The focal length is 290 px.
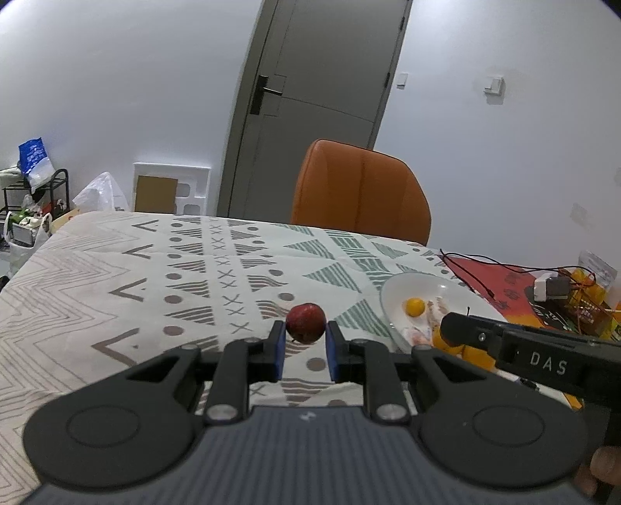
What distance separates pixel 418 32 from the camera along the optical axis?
123.7 cm

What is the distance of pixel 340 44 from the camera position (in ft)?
4.409

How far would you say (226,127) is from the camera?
1440 mm

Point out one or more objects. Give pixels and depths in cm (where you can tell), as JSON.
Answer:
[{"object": "small red fruit", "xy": [306, 327], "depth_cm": 15.0}, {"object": "white plate", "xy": [392, 299]}, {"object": "packet", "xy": [574, 291]}]

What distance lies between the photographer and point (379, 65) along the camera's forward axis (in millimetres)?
1457

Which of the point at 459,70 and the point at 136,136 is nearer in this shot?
the point at 459,70

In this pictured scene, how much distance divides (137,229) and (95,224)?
0.078 m

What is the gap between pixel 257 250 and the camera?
1.334 feet

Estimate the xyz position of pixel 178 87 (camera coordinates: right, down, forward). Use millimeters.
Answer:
(-696, -925, 1242)

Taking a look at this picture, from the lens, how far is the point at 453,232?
1.119 m

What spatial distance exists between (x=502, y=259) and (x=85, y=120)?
213.5 centimetres

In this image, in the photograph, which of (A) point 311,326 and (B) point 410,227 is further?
(B) point 410,227

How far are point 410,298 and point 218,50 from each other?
156.8cm

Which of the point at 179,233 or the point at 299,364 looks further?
the point at 179,233

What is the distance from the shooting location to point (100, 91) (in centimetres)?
108.4

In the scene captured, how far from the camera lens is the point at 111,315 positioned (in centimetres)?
22.0

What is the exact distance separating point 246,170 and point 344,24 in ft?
3.565

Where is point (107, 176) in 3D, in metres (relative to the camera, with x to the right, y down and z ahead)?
(-1.062, -0.440, 1.221)
